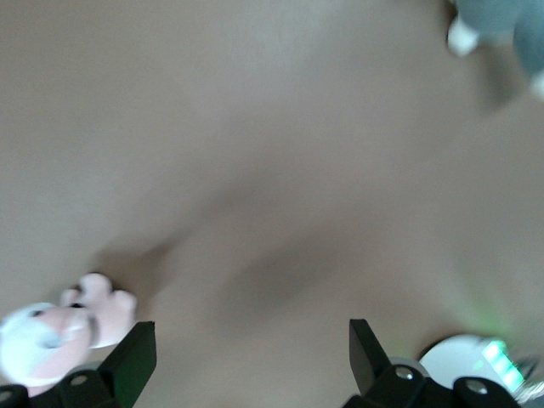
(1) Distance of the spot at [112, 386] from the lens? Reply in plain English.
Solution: Somewhere near 113 millimeters.
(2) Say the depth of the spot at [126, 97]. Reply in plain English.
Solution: That's 467 millimeters.
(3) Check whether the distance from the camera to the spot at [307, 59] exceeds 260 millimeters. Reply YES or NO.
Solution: YES.
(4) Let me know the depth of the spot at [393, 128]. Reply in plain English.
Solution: The spot at [393, 128] sits about 494 millimeters away.
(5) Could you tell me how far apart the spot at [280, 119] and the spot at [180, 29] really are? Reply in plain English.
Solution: Around 181 millimeters.
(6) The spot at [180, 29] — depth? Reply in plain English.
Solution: The camera is 439 millimeters from the spot at [180, 29].
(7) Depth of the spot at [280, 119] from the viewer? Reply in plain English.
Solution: 485 millimeters.
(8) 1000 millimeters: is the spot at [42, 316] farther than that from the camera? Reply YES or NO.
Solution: NO.
